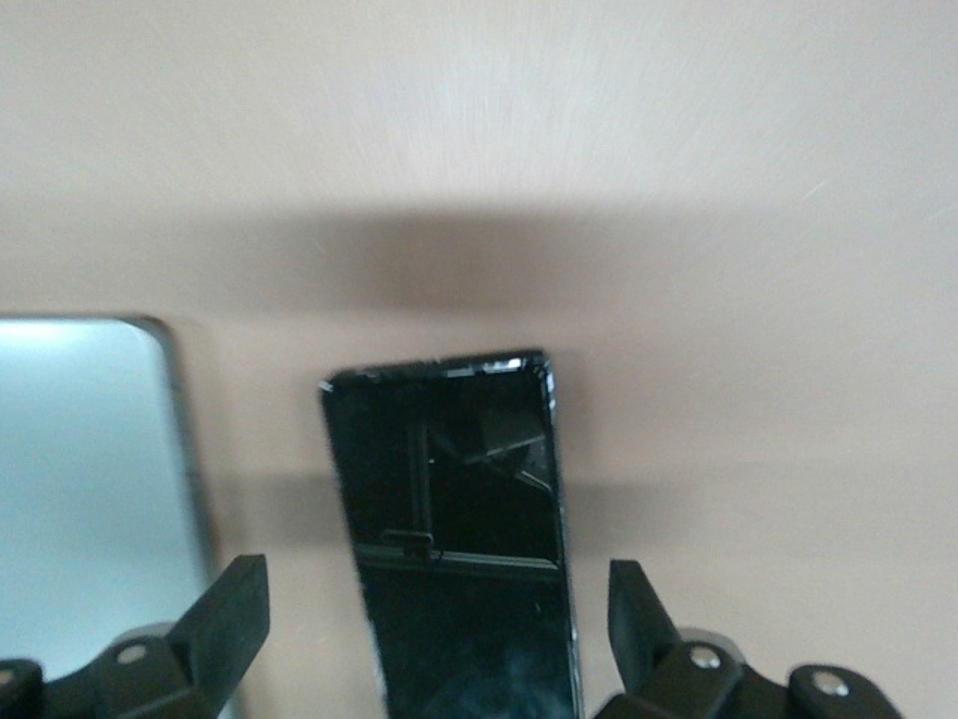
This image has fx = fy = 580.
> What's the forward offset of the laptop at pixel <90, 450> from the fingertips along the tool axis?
approx. 2.4 centimetres
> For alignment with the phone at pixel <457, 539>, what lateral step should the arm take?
0.3 centimetres right
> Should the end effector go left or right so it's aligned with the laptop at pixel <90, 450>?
left
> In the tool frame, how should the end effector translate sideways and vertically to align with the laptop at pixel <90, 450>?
11.4 centimetres left / 2.9 centimetres up
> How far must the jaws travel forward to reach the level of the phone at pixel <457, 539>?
approx. 1.5 centimetres
